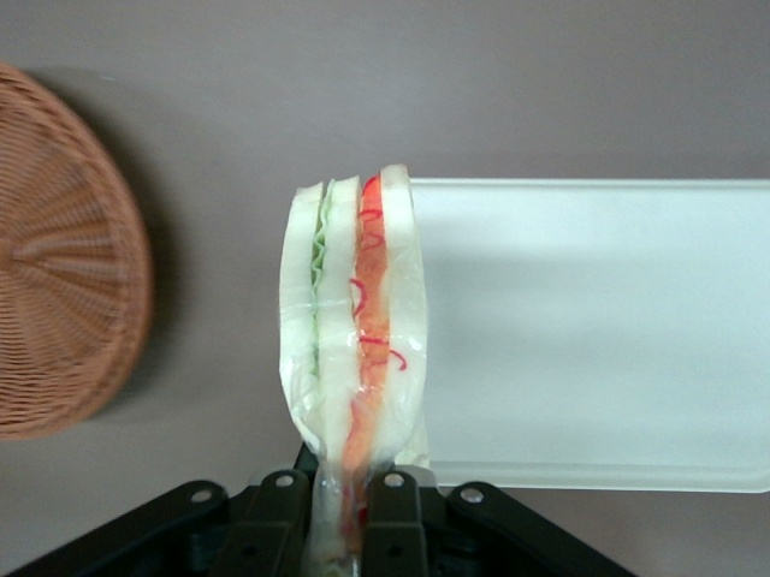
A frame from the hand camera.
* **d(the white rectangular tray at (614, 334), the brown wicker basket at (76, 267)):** 0.442 m.
